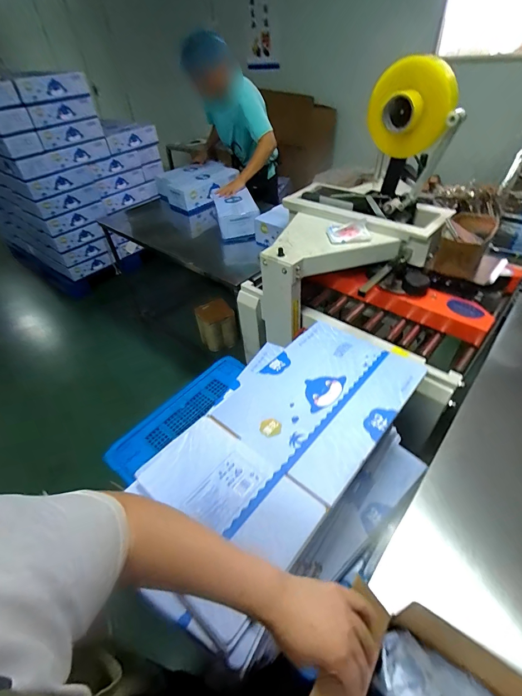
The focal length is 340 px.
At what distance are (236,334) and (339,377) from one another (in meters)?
1.695

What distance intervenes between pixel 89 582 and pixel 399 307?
1.167 metres

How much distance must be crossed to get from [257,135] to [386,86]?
1.351m

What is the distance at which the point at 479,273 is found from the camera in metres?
1.176

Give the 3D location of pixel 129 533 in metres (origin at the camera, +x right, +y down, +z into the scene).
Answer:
(-0.138, 0.195, 0.354)

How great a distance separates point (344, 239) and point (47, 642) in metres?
1.117

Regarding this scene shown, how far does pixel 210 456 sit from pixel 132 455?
635 millimetres

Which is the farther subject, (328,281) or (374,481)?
(328,281)

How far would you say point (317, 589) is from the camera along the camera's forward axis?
363mm

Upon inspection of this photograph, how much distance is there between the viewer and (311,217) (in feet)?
4.101

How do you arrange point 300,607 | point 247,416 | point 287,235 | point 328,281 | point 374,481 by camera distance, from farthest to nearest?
1. point 328,281
2. point 287,235
3. point 374,481
4. point 247,416
5. point 300,607

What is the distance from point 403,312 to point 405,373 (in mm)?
465

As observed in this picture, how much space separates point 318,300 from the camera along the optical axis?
4.395 feet

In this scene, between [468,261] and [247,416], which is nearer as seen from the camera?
[247,416]

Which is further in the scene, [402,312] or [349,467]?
[402,312]

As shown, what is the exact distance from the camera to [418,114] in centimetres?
95.0

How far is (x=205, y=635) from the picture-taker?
487mm

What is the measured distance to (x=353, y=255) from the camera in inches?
43.43

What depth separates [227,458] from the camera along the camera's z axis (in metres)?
0.661

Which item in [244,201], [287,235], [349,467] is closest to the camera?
[349,467]

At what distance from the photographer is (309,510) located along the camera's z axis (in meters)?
0.561

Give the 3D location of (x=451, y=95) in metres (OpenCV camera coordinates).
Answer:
(0.507, -0.671, 0.894)

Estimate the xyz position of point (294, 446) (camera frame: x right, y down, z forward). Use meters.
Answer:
(0.066, 0.195, 0.667)
